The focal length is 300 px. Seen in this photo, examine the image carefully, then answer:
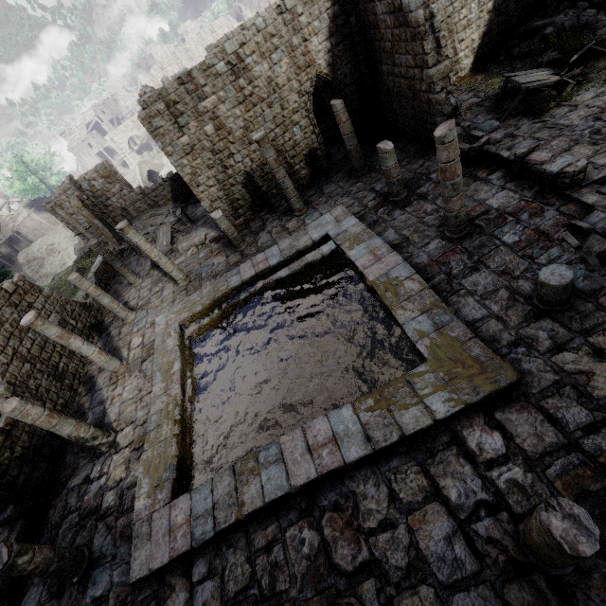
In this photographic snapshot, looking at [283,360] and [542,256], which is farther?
[283,360]

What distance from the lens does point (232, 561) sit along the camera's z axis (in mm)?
6609

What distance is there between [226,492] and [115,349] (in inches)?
413

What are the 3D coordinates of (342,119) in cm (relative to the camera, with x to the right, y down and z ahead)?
(167, -778, 1287)

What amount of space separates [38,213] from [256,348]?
250ft

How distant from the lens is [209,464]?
8.75 meters

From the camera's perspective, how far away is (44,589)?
8.35 m

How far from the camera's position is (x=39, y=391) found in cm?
1220

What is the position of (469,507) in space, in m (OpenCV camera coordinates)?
(2.99, 3.67, 5.45)

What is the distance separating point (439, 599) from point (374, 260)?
315 inches

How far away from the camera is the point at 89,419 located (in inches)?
477

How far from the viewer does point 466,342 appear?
22.8 ft

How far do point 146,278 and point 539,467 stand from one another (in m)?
19.6

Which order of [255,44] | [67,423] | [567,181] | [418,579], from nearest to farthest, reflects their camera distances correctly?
[418,579] → [567,181] → [67,423] → [255,44]

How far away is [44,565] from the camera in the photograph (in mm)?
7438

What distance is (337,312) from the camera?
10.1m

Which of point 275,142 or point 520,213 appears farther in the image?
point 275,142

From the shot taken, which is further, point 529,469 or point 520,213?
point 520,213

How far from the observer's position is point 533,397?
6.08m

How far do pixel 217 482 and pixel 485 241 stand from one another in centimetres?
982

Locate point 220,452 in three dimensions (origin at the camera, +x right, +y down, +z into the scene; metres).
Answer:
(-2.42, 4.35, 8.84)

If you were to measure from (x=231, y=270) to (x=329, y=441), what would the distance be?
30.0 feet

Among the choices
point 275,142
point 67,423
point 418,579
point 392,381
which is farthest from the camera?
point 275,142
